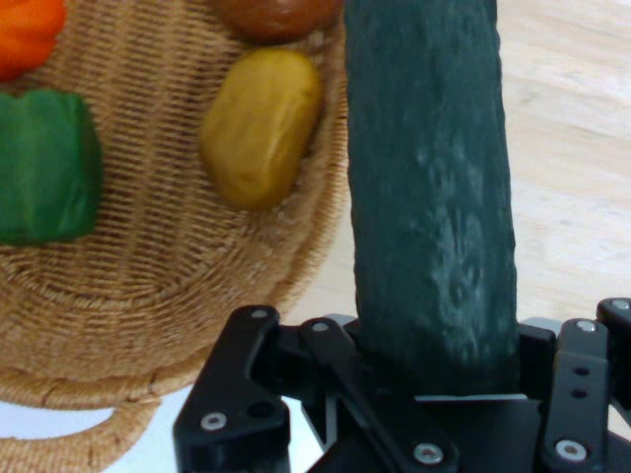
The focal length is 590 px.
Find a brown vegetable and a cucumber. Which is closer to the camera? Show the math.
Brown vegetable: pixel (263, 20), depth ≈ 33.0 cm
Cucumber: pixel (430, 174), depth ≈ 13.3 cm
Compare the depths: 13.3 < 33.0
Closer: cucumber
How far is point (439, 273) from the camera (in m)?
0.133
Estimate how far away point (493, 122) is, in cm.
13.6
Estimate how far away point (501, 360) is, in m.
0.136
